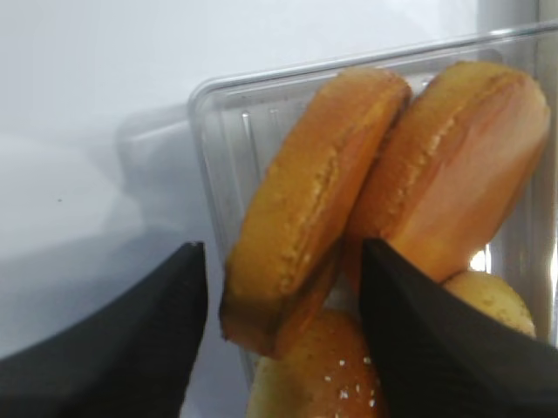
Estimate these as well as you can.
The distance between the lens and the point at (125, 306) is 0.081 meters.
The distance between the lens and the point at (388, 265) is 0.100 meters.
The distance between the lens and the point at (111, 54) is 0.164 meters.
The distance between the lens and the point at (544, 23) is 0.173 meters.
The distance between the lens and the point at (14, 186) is 0.173 meters.
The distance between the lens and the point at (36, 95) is 0.165 meters.
